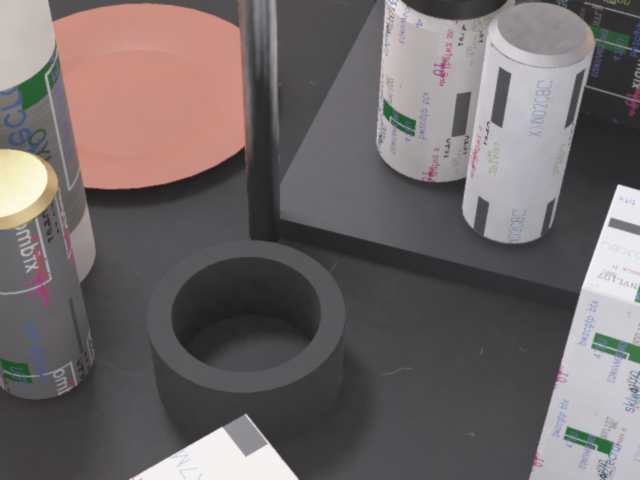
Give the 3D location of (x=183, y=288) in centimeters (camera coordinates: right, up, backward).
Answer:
(-7.1, -2.5, -58.1)

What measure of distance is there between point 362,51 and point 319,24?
0.064 metres

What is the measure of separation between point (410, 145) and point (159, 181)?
0.504 ft

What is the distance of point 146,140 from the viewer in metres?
0.722

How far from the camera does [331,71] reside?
2.562ft

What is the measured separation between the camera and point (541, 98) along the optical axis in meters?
0.563

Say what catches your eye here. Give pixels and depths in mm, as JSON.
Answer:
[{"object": "plate", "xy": [150, 92], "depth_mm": 756}]

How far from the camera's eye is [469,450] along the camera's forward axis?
22.37 inches

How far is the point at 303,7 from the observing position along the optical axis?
83.3cm

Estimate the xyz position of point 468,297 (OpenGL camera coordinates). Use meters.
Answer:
(0.085, -0.033, -0.639)

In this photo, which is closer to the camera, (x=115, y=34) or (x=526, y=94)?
(x=526, y=94)

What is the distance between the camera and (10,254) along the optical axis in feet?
1.648

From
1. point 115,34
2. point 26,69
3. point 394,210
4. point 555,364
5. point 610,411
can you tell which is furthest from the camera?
point 115,34

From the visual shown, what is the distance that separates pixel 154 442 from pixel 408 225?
19.5 centimetres

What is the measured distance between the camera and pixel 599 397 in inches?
17.74

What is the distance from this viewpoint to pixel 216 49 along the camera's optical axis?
30.68 inches

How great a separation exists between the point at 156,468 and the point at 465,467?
0.554 feet

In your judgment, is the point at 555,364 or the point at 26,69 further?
the point at 555,364
